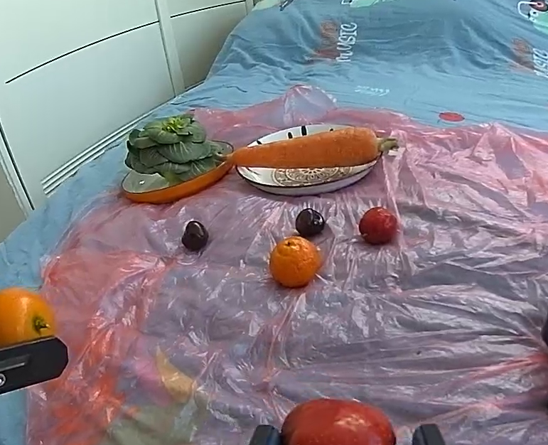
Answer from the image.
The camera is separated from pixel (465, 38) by 994 mm.
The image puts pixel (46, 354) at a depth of 163 mm.
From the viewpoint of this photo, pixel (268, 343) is 320 mm away.
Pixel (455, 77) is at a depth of 883 mm.
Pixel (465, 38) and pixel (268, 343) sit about 1012 mm from each other.
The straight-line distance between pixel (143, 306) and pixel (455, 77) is 821 mm.
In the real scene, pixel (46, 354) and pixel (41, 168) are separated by 1079 mm, point to point.
